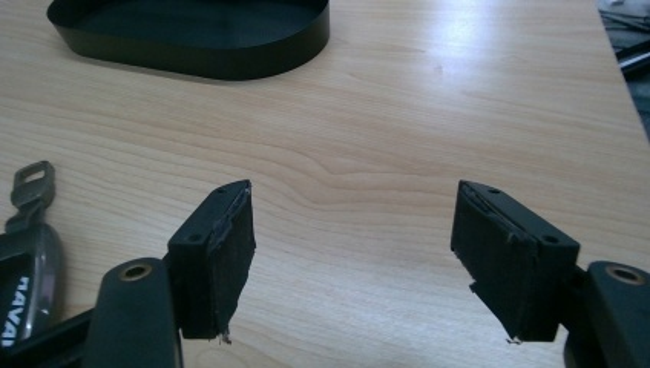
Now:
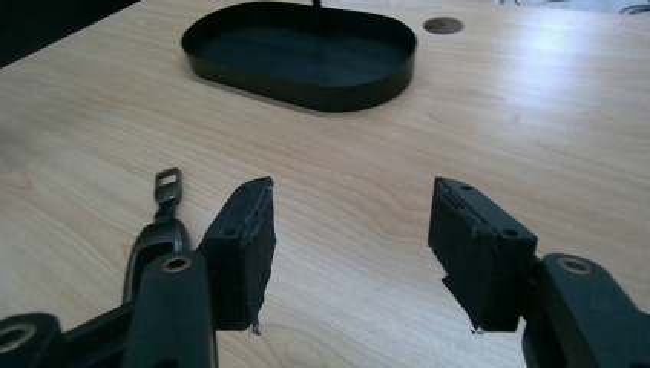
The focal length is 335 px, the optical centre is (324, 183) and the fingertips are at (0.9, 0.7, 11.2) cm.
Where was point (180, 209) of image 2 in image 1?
[51, 210]
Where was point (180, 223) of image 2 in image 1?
[46, 227]
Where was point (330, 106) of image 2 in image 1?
[239, 74]
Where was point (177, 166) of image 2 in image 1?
[46, 159]
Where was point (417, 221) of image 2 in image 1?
[346, 185]
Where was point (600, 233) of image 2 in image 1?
[533, 172]
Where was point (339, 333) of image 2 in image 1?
[264, 329]
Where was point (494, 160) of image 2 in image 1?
[421, 111]
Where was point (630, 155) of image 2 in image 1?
[549, 94]
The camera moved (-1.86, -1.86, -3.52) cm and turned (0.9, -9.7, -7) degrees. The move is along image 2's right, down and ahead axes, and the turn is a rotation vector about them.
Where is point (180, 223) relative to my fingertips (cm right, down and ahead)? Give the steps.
In image 1: (46, 227)
Lens distortion: small
With the camera's turn undone = (46, 227) rotated by (-0.9, 9.7, 7) degrees = (127, 200)
Parallax in x = 127 − 180 = -53 px
Pixels from centre = 127 − 324 = -197 px
Depth = (focal length × move right − pixels from centre × move ahead) / parallax = (335 × (-1.86) − (-197) × (-3.52)) / (-53) = (-623.1 − 693.44) / (-53) = -1316.54 / (-53) = 24.8 cm
Right of the camera = (x − centre x) × depth / focal length = (180 − 324) × 24.8 / 335 = -10.7 cm
Down from the camera = (y − centre y) × depth / focal length = (223 − 183) × 24.8 / 335 = 3.0 cm
From the fingertips = (right, down, depth) − fingertips = (-10.7, 3.0, 24.8) − (0.9, 0.7, 11.2) = (-11.6, 2.3, 13.6) cm
Would the fingertips close on that exact spot? no
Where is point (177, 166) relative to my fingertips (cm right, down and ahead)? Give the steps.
In image 1: (46, 159)
Lens distortion: small
With the camera's turn undone = (46, 159) rotated by (-0.9, 9.7, 7) degrees = (135, 140)
Parallax in x = 135 − 177 = -42 px
Pixels from centre = 135 − 324 = -189 px
Depth = (focal length × move right − pixels from centre × move ahead) / parallax = (335 × (-1.86) − (-189) × (-3.52)) / (-42) = (-623.1 − 665.28) / (-42) = -1288.38 / (-42) = 30.7 cm
Right of the camera = (x − centre x) × depth / focal length = (177 − 324) × 30.7 / 335 = -13.5 cm
Down from the camera = (y − centre y) × depth / focal length = (166 − 183) × 30.7 / 335 = -1.6 cm
From the fingertips = (right, down, depth) − fingertips = (-13.5, -1.6, 30.7) − (0.9, 0.7, 11.2) = (-14.4, -2.3, 19.5) cm
Would the fingertips close on that exact spot? no
